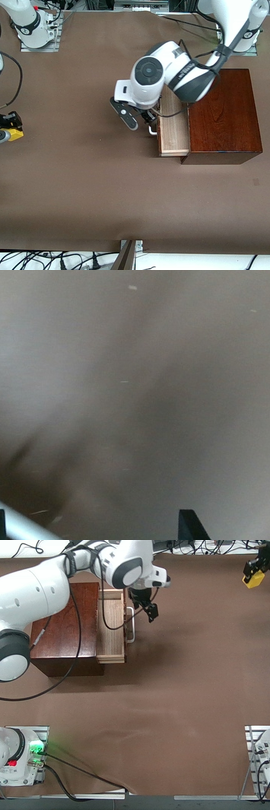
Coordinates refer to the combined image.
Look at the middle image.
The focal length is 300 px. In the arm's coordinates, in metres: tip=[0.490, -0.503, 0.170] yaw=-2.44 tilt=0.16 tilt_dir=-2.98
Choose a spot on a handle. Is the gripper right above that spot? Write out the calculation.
Handle: at (17, 529)
Spot straight below the gripper: (79, 438)
Gap right in the picture ≈ -0.060 m
Gap up in the picture ≈ -0.058 m
Picture right, in the arm's axes = (cos(yaw), sin(yaw)) = (cos(-2.44), sin(-2.44)) = (-0.764, -0.645)
Picture up, in the arm's axes = (-sin(yaw), cos(yaw)) = (0.645, -0.764)
Move = gap right × picture right + gap up × picture up = -0.060 × (-0.764, -0.645) + (-0.058) × (0.645, -0.764) = (0.008, 0.083) m
Target = tip + move = (0.490, -0.503) + (0.008, 0.083) = (0.498, -0.420) m
Distance to move = √(0.008² + 0.083²) = 0.083 m
Lined up (within 0.02 m)? 0.083 ≥ 0.02, so no
